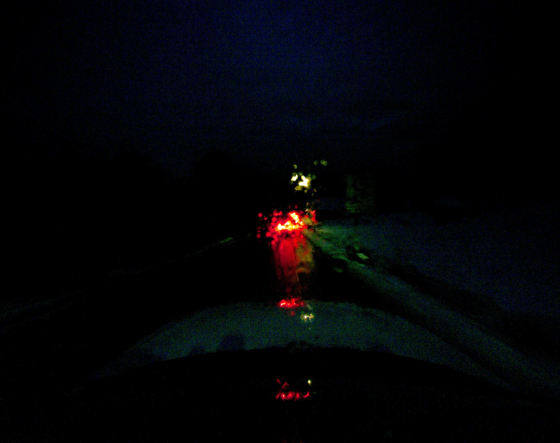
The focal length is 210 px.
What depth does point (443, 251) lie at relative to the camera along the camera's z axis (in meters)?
9.36

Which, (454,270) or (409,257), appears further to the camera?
(409,257)

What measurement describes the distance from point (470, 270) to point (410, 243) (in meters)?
5.71

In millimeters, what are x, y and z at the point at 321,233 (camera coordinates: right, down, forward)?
(3883, 1393, 21539)

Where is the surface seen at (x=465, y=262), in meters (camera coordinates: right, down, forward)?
(6.40, 1.48, 7.38)

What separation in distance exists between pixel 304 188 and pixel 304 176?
144cm

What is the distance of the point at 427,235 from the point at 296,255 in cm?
1053

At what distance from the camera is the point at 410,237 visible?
559 inches

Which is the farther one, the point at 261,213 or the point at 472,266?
the point at 261,213

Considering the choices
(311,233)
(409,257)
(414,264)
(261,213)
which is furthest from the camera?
(261,213)

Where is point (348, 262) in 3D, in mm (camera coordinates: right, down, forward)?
(2392, 1545, 7775)

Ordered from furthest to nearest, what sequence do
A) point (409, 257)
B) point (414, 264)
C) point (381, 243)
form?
point (381, 243), point (409, 257), point (414, 264)

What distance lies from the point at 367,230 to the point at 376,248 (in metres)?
10.0

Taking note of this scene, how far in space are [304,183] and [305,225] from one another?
5.41 metres

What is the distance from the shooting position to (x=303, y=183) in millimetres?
26664

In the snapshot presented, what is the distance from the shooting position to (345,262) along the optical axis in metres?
7.88

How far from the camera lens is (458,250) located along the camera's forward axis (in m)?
9.09

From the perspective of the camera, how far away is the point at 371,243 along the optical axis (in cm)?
1343

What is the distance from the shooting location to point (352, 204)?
27.1ft

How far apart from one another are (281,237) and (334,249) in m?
11.6

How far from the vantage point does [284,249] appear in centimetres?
1120

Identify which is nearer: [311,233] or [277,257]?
[277,257]

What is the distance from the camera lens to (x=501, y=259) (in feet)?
23.6
